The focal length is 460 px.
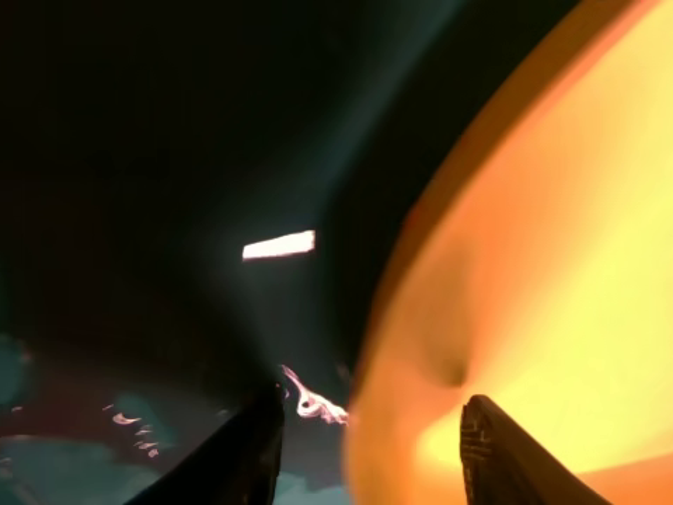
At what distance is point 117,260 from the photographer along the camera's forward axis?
0.072 metres

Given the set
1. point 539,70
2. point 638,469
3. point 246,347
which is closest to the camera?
point 539,70

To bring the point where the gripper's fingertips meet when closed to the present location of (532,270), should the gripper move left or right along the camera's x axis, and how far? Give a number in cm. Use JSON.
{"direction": "right", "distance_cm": 3.1}

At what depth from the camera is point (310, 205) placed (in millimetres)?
70

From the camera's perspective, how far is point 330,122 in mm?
62

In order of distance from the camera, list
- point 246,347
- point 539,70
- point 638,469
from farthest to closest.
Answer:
point 638,469 → point 246,347 → point 539,70

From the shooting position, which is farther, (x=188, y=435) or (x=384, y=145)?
(x=188, y=435)

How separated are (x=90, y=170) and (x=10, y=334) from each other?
0.034 metres

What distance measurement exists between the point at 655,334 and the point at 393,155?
87 millimetres

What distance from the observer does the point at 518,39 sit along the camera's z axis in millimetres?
61

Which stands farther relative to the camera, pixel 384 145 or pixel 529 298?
pixel 529 298

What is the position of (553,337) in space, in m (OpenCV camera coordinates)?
(0.049, 0.019, 0.098)

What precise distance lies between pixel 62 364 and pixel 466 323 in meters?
0.074

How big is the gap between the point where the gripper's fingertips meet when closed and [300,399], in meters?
0.015

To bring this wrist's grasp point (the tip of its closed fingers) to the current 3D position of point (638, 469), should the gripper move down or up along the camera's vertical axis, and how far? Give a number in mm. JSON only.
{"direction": "down", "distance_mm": 35}

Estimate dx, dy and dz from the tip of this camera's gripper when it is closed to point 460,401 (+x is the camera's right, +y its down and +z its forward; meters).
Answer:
(0.022, 0.000, 0.008)

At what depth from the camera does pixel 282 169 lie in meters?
0.066

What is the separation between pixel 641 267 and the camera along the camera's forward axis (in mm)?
92

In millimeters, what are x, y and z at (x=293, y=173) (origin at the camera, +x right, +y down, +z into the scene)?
(-6, -11, 66)

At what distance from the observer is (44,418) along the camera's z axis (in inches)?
3.50

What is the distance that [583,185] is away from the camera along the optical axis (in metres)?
0.078

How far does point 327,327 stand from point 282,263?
1.7cm

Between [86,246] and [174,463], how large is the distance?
0.059 m

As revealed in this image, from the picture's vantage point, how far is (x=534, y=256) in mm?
85

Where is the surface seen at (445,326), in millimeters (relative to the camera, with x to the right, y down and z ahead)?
(22, 15, 89)

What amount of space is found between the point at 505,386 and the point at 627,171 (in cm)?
5.4

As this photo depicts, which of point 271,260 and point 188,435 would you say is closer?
point 271,260
